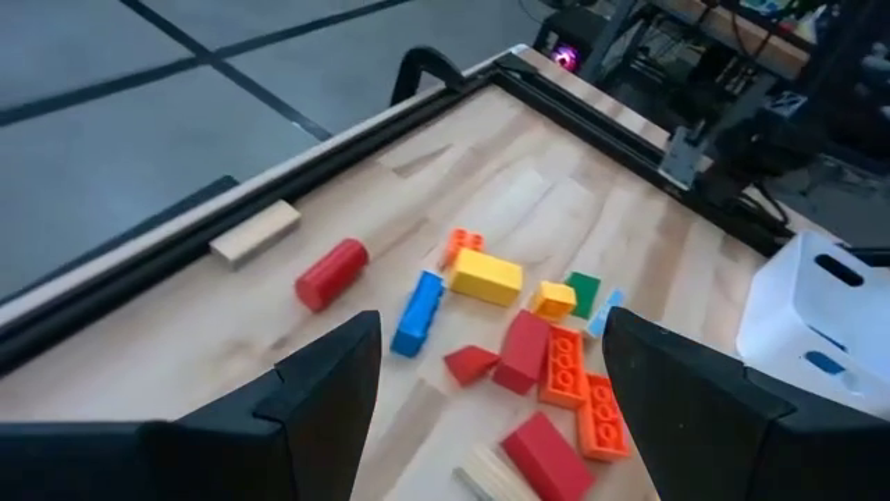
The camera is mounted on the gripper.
Checking: how far is the wooden block at (257, 234) from my camera right now? Roughly is fine. -> 37 cm
What is the length of the red block at (331, 273) at its widest or tallest, whichever is longer? Roughly is fine. -> 7 cm
Please tell me how long the wooden block at (257, 234) is. Roughly is fine. -> 7 cm
Camera-to-orange brick at (563, 388) range? Roughly is fine. -> 37 cm
How far back from the lens is the red block at (331, 273)? Roughly is fine. -> 36 cm
Tell me the width of the red block at (331, 273) in the real world. Roughly is fine. -> 3 cm
Before I do anything, I need to know how wide the wooden block at (257, 234) is. Roughly is fine. -> 3 cm
